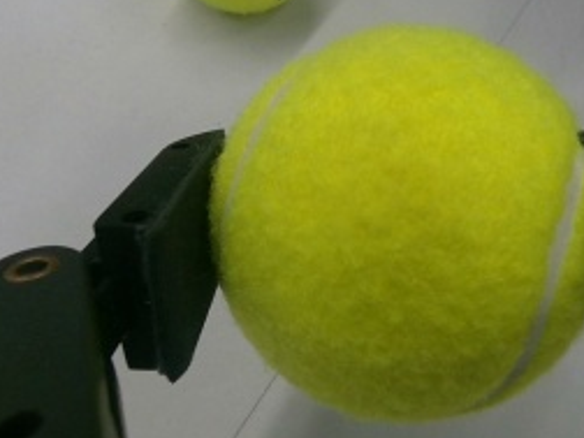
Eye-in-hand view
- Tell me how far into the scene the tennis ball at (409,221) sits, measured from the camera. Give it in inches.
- Its depth is about 2.9 inches.
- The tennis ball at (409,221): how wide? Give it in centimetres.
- Around 6.7 centimetres, I'd say.
